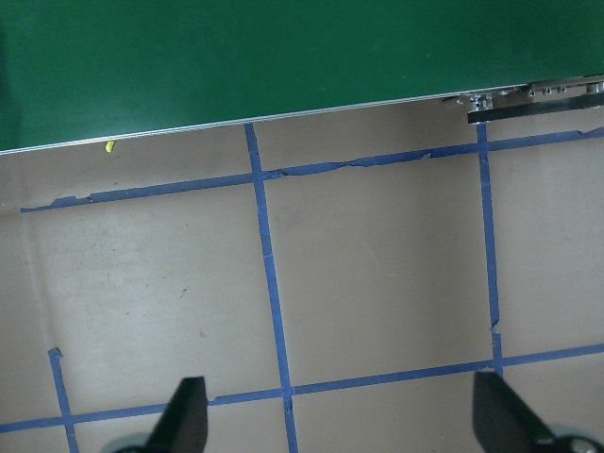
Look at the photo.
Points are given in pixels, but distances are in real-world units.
What's the as-the-crow-flies distance from the spot at pixel (518, 351) to the spot at pixel (126, 56)?
0.497 m
Please identify which of the spot at pixel (518, 351) and the spot at pixel (126, 56) is nearest the camera.
the spot at pixel (126, 56)
Where along the depth axis is the spot at pixel (9, 277), counting from the camera?
0.464 m
camera to the spot at pixel (491, 136) distance pls
0.459 m
Compute the depth of the spot at pixel (35, 144) in camera coordinates.
0.371 m
Say the depth of the spot at pixel (356, 18).
0.371 m
